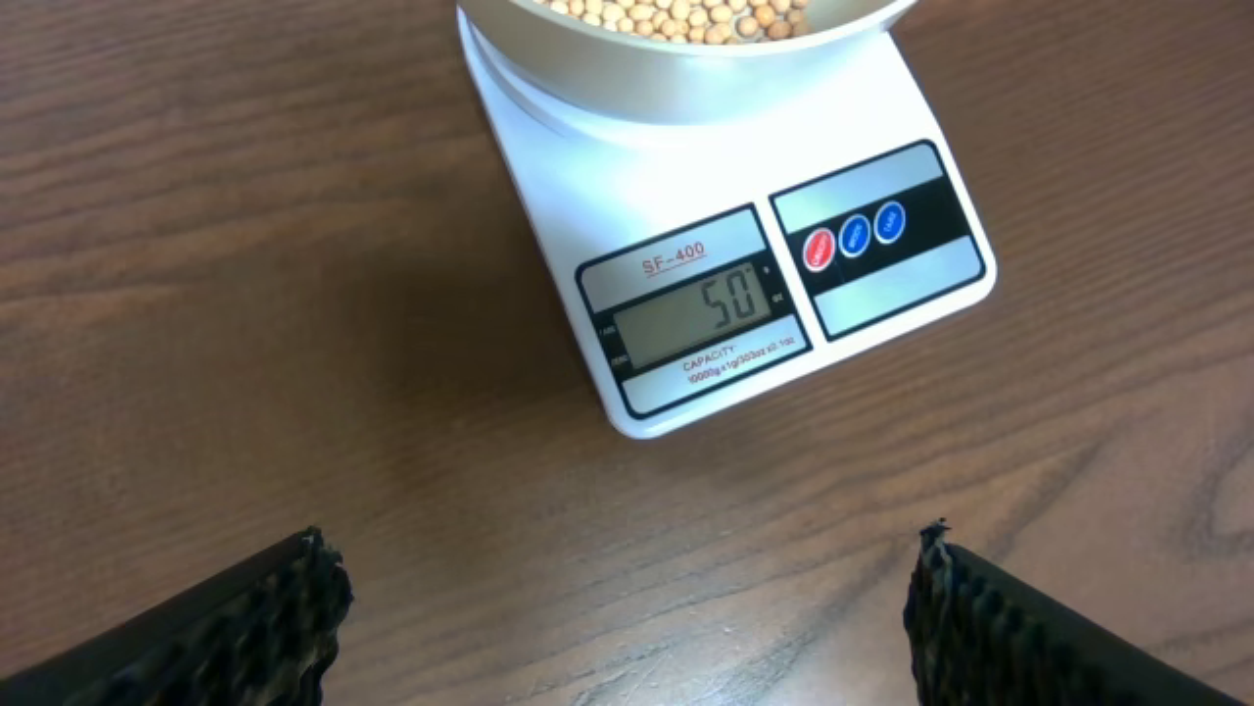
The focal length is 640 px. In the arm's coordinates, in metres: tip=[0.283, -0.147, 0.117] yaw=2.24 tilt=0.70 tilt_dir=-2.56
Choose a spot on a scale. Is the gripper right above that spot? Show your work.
Scale: pixel (765, 238)
Going straight down, the gripper lands at: (601, 539)
Gap right in the image ~ 0.054 m
Gap up in the image ~ 0.102 m
Image right, in the arm's axes = (cos(yaw), sin(yaw)) = (cos(2.24), sin(2.24)) = (-0.620, 0.784)
Image up, in the arm's axes = (-sin(yaw), cos(yaw)) = (-0.784, -0.620)
Move = gap right * image right + gap up * image up = 0.054 * (-0.620, 0.784) + 0.102 * (-0.784, -0.620) = (-0.113, -0.021) m
Goal = tip + move = (0.283, -0.147) + (-0.113, -0.021) = (0.170, -0.168) m
Distance to move = sqrt((-0.113)**2 + (-0.021)**2) = 0.115 m
Lined up (within 0.02 m)? 0.115 >= 0.02, so no
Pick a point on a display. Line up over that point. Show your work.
Display: pixel (716, 304)
Going straight down, the gripper lands at: (601, 539)
Gap right in the image ~ 0.036 m
Gap up in the image ~ 0.078 m
Image right, in the arm's axes = (cos(yaw), sin(yaw)) = (cos(2.24), sin(2.24)) = (-0.620, 0.784)
Image up, in the arm's axes = (-sin(yaw), cos(yaw)) = (-0.784, -0.620)
Move = gap right * image right + gap up * image up = 0.036 * (-0.620, 0.784) + 0.078 * (-0.784, -0.620) = (-0.083, -0.020) m
Goal = tip + move = (0.283, -0.147) + (-0.083, -0.020) = (0.200, -0.167) m
Distance to move = sqrt((-0.083)**2 + (-0.020)**2) = 0.085 m
Already lined up (within 0.02 m)? 0.085 >= 0.02, so no
